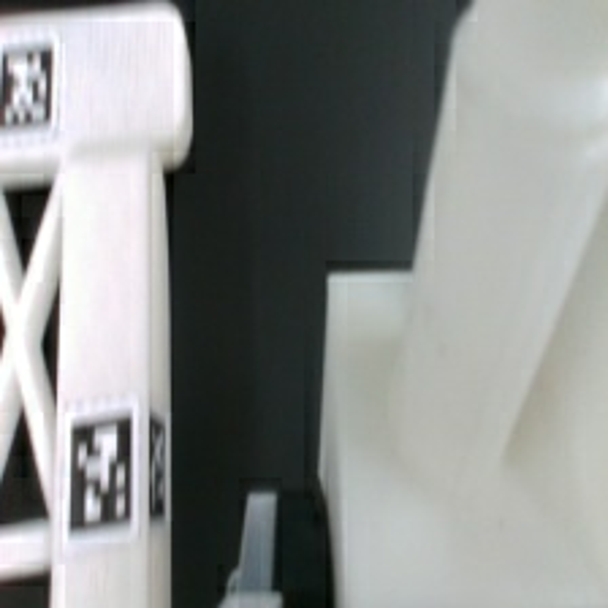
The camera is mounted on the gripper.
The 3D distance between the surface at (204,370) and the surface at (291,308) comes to 3.9 centimeters.
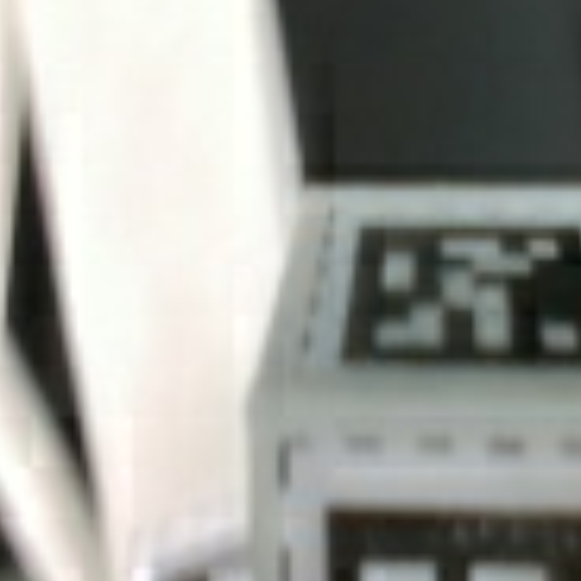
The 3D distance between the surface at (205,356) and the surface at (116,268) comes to 1.4 centimeters.
